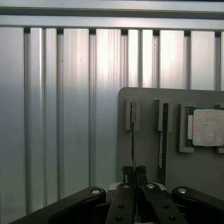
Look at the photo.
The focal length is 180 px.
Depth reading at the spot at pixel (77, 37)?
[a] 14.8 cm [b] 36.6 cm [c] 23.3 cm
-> c
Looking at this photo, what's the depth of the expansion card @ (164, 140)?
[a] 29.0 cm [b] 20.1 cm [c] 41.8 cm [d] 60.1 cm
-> b
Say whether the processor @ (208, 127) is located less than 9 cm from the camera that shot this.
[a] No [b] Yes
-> a
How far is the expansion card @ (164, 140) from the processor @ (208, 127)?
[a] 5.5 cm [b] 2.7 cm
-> a
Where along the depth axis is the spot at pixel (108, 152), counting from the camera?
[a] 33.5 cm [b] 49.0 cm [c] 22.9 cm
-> c
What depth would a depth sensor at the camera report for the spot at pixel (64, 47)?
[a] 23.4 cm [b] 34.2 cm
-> a
